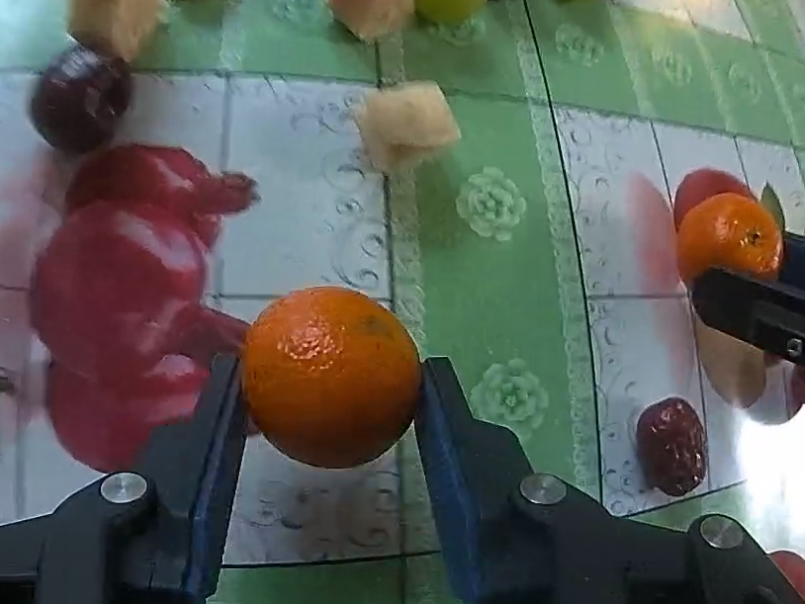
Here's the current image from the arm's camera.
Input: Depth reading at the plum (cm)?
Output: 14.4
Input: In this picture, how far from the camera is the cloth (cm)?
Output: 18.9
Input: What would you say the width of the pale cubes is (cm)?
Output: 2.5
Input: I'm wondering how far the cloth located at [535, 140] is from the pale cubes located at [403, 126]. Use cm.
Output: 5.9
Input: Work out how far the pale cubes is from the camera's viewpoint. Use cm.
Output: 15.5
